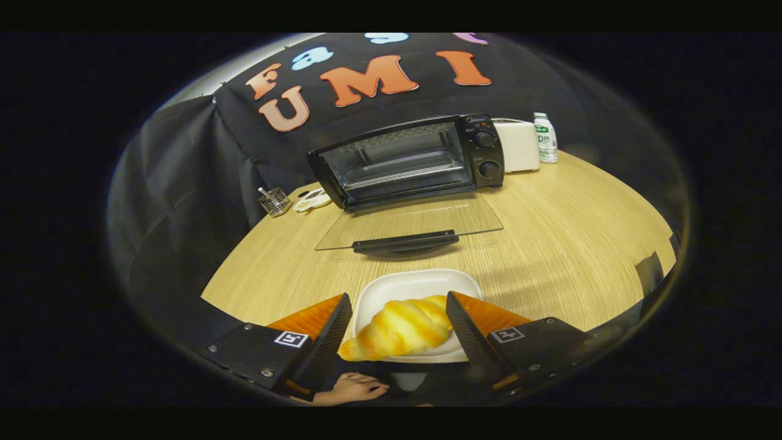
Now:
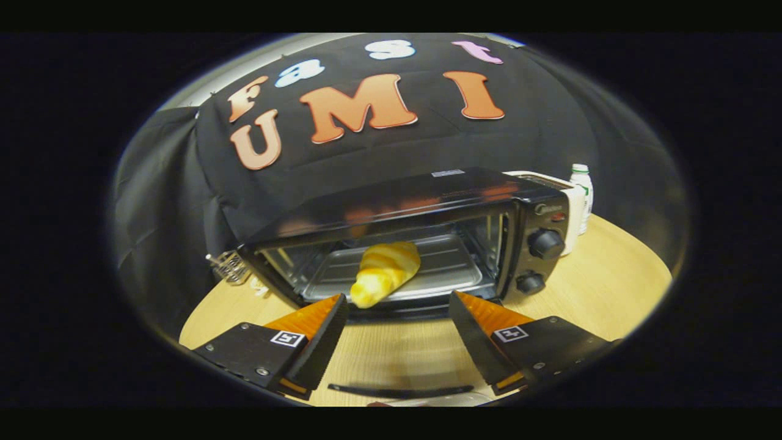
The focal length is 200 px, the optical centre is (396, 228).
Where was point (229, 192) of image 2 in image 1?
[261, 153]
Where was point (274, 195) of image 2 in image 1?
[303, 152]
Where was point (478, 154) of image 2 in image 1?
[472, 109]
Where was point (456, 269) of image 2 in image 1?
[440, 169]
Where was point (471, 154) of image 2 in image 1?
[466, 110]
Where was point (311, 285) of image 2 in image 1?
[348, 182]
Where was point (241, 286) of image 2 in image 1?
[282, 216]
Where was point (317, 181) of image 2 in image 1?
[341, 136]
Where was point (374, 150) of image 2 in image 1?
[386, 109]
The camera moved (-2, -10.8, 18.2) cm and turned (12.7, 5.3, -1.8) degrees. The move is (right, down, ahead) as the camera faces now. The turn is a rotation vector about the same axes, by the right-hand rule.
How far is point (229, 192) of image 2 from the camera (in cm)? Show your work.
In image 1: (261, 153)
Lens distortion: too large to triangulate
Depth by eye ≈ 77.0 cm
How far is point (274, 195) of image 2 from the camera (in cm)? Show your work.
In image 1: (303, 152)
Lens distortion: too large to triangulate
Depth by eye ≈ 78.0 cm
